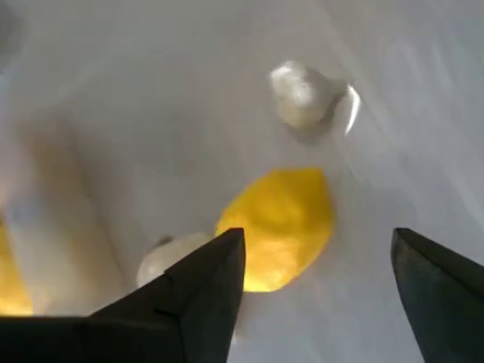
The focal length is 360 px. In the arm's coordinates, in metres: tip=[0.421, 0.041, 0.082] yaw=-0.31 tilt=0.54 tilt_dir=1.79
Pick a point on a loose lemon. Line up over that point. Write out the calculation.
Loose lemon: pixel (278, 226)
Spot straight below the gripper: (356, 237)
Offset right in the picture ~ -0.028 m
Offset up in the picture ~ 0.007 m
Picture right, in the arm's axes = (cos(yaw), sin(yaw)) = (cos(-0.31), sin(-0.31)) = (0.952, -0.305)
Picture up, in the arm's axes = (-sin(yaw), cos(yaw)) = (0.305, 0.952)
Move = offset right * picture right + offset up * picture up = -0.028 * (0.952, -0.305) + 0.007 * (0.305, 0.952) = (-0.025, 0.015) m
Target = tip + move = (0.421, 0.041) + (-0.025, 0.015) = (0.396, 0.056) m
Length of the move = sqrt((-0.025)**2 + 0.015**2) = 0.029 m
Lined up before the move (within 0.02 m)? 0.029 >= 0.02, so no
